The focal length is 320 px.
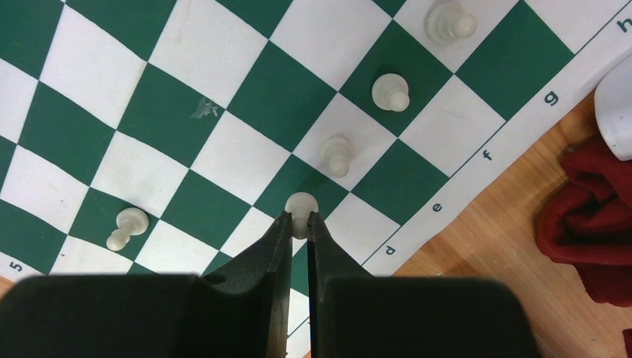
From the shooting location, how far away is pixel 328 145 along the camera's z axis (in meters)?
0.153

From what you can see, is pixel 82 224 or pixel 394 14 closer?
pixel 394 14

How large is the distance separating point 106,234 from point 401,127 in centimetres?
16.9

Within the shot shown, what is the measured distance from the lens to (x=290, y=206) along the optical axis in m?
0.156

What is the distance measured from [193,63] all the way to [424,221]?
5.51 inches

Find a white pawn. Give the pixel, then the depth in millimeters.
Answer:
(301, 204), 153 millimeters

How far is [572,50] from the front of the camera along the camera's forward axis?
0.458 ft

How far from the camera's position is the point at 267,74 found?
0.142 metres

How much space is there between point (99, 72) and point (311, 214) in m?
0.111

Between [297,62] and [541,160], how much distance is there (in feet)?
0.435

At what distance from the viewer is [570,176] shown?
161 mm

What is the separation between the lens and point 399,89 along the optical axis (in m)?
0.135

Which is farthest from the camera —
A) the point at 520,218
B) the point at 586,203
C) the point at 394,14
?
the point at 520,218

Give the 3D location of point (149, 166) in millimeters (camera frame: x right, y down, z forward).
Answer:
(-83, -6, 160)

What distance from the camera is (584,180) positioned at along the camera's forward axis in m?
0.154

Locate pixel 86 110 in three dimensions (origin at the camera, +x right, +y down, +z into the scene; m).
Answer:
(-0.105, -0.031, 0.147)

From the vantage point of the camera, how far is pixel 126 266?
190 mm

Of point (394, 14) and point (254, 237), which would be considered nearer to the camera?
point (394, 14)
